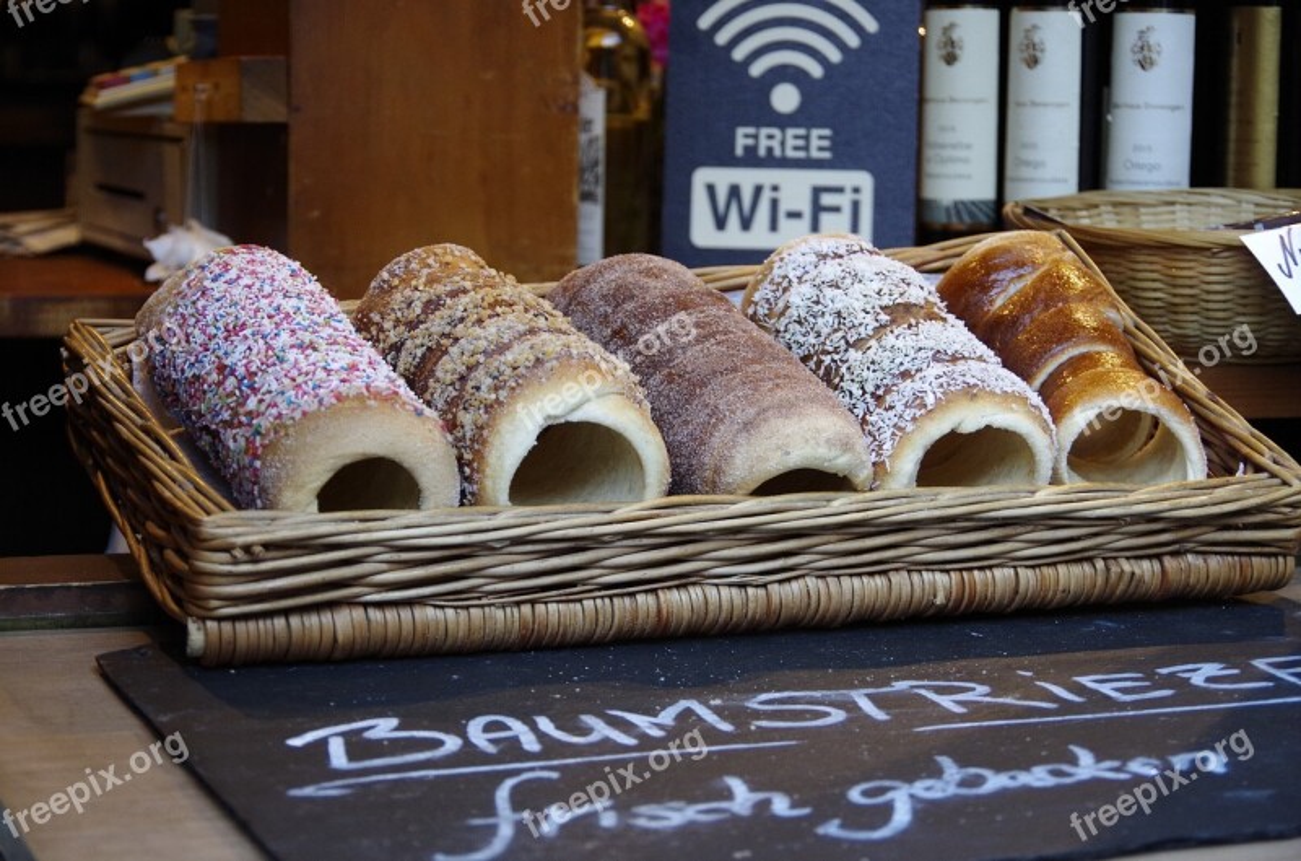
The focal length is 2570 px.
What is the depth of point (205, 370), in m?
1.309
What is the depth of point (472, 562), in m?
1.218
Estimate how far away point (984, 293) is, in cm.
149.1
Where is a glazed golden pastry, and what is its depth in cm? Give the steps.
Location: (1074, 358)
Edges: (979, 244), (1171, 479)
Span in the image = √((1171 − 979)² + (479 − 244)²) = 303 px
Real span ≈ 17.0 cm
Depth = focal length × real span ÷ span in the image = 2570 × 17.0 ÷ 303 = 144.2 cm
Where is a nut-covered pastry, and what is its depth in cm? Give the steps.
Location: (514, 384)
Edges: (381, 274), (648, 498)
Span in the image = √((648 − 381)² + (498 − 274)²) = 349 px
Real span ≈ 17.9 cm
Depth = focal length × real span ÷ span in the image = 2570 × 17.9 ÷ 349 = 131.8 cm
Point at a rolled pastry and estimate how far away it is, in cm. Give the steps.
Location: (288, 389)
Edges: (161, 288), (431, 506)
Span in the image = √((431 − 161)² + (506 − 288)²) = 347 px
Real span ≈ 17.3 cm
Depth = focal length × real span ÷ span in the image = 2570 × 17.3 ÷ 347 = 128.1 cm
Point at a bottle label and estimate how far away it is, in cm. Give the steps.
Location: (591, 171)
Edges: (591, 78), (591, 262)
Span in the image = 262 − 78 = 184 px
Real span ≈ 14.5 cm
Depth = focal length × real span ÷ span in the image = 2570 × 14.5 ÷ 184 = 202.5 cm
